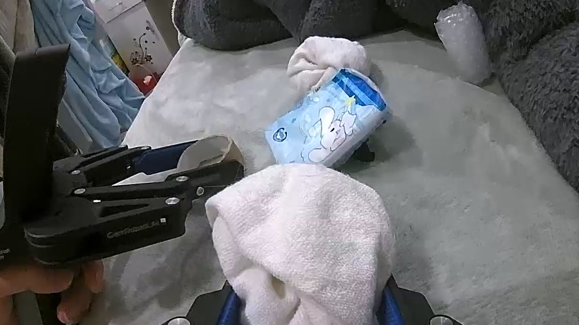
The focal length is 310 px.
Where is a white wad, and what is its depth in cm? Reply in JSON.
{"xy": [305, 258], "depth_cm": 9.1}
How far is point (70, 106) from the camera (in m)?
0.90
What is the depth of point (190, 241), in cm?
18.6
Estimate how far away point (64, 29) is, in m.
0.73
